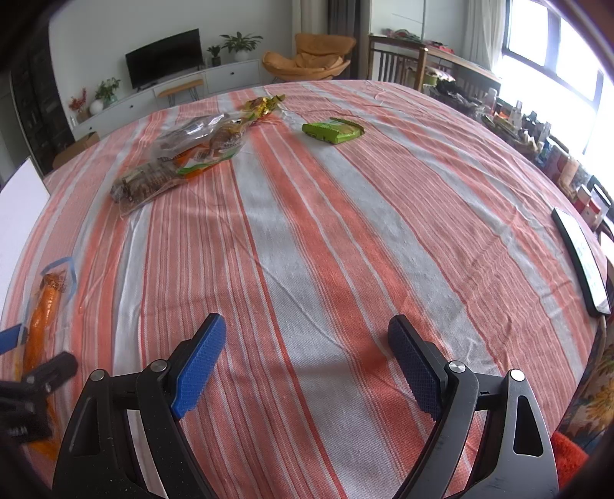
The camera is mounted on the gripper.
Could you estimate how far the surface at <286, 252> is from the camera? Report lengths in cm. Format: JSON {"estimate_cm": 14.6}
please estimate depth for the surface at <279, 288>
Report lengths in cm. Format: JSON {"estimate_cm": 13.1}
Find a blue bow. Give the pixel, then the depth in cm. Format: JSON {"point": null, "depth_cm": null}
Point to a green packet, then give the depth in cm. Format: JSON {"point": [333, 131], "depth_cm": 22.9}
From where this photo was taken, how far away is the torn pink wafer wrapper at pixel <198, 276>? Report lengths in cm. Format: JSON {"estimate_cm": null}
